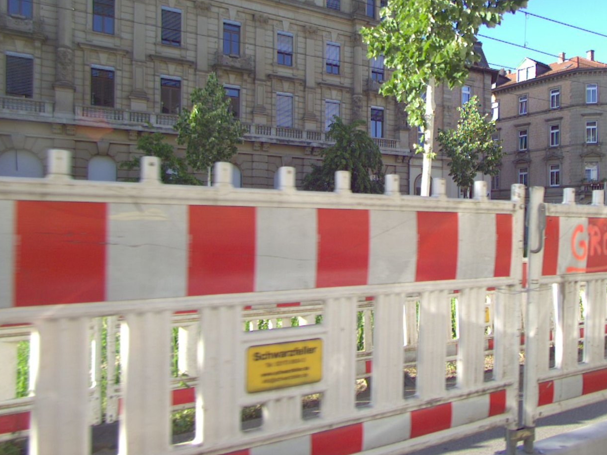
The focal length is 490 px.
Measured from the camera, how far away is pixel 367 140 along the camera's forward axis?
26692mm

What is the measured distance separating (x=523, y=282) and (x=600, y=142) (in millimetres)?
47103

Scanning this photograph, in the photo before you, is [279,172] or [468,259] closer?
[468,259]

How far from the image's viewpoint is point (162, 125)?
26725 mm

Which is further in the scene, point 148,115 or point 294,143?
point 294,143

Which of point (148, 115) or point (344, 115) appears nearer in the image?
point (148, 115)

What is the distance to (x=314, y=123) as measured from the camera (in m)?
31.3

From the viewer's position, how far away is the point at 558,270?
2.04 meters

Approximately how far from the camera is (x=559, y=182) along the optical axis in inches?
1783

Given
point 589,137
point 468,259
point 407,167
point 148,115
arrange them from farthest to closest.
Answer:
point 589,137 > point 407,167 > point 148,115 > point 468,259

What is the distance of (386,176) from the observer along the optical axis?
33.5m

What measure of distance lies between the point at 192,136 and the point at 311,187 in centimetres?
1323

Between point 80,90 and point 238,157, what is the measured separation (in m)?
8.60

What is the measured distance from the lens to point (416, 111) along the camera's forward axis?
5531 millimetres

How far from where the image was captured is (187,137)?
14.0 m

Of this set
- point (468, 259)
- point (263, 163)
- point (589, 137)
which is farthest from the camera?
point (589, 137)

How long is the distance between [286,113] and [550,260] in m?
29.6

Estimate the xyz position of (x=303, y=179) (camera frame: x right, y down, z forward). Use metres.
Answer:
(0.05, -2.87, 30.65)

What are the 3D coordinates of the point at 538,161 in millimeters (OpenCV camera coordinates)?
(23843, -6364, 47156)

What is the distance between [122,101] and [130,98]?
0.41 metres

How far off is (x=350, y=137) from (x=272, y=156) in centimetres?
534

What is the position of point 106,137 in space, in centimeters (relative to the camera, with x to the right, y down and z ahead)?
(-1005, -447, 2617)

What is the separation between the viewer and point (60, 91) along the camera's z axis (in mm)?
25062
